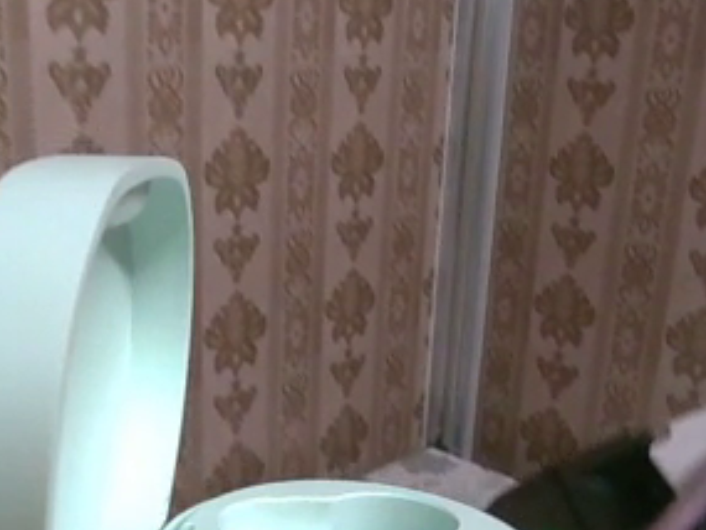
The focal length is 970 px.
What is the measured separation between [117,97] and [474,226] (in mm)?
417

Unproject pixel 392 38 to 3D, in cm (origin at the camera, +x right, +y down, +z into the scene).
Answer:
(3.5, -20.1, 89.2)

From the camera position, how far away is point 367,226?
3.001ft

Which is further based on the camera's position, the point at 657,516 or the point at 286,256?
the point at 286,256

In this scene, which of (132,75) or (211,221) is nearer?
(132,75)

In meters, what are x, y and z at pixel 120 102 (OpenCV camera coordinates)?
(-0.165, -0.114, 0.696)

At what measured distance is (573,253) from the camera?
0.930 m

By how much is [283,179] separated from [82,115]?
7.82 inches

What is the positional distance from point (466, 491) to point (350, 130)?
1.149ft

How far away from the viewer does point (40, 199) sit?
62mm

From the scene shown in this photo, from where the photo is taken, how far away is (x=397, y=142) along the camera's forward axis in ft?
3.023

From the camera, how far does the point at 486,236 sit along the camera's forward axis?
986 mm

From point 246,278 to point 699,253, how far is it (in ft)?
1.285

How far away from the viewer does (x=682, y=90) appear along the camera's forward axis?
0.840 metres

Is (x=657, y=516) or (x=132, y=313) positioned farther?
(x=657, y=516)

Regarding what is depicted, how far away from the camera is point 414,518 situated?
0.320 ft

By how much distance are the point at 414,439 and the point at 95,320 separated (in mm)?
967

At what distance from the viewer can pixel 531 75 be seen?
3.080ft

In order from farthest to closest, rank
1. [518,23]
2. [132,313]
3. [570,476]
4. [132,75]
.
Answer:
[518,23] → [132,75] → [570,476] → [132,313]

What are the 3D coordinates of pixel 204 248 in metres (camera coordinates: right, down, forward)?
(-0.119, -0.012, 0.777)

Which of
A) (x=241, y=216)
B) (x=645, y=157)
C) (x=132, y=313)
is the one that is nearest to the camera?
(x=132, y=313)

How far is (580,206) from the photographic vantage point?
3.012 ft

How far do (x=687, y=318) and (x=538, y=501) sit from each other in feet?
2.081
